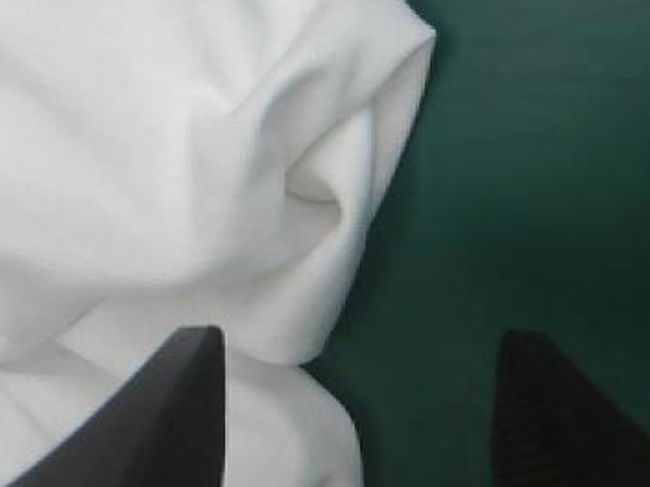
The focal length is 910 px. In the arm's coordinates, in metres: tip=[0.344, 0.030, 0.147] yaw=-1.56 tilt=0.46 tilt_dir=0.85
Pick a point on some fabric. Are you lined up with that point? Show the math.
Fabric: pixel (85, 109)
Spot straight below the gripper: (475, 291)
Offset right in the image ≈ -0.070 m
Offset up in the image ≈ 0.036 m
Image right, in the arm's axes = (cos(yaw), sin(yaw)) = (cos(-1.56), sin(-1.56)) = (0.011, -1.000)
Image up, in the arm's axes = (-sin(yaw), cos(yaw)) = (1.000, 0.011)
Move = offset right * image right + offset up * image up = -0.070 * (0.011, -1.000) + 0.036 * (1.000, 0.011) = (0.035, 0.070) m
New position = tip + move = (0.344, 0.030) + (0.035, 0.070) = (0.379, 0.100) m
Distance to move = sqrt(0.035^2 + 0.070^2) = 0.078 m
Lined up (within 0.02 m)? 0.078 >= 0.02, so no
